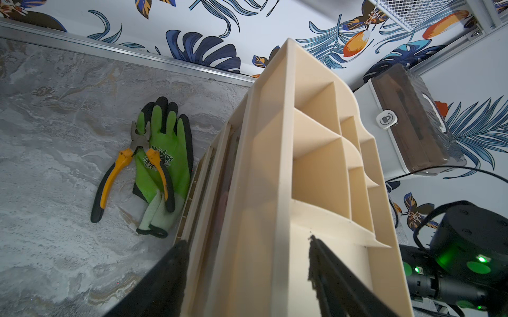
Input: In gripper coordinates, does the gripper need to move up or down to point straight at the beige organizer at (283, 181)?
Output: up
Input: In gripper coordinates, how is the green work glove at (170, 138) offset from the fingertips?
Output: 15.1cm left / 4.5cm down / 24.7cm forward
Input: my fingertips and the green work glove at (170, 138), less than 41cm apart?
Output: yes
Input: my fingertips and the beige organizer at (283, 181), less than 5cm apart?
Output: yes
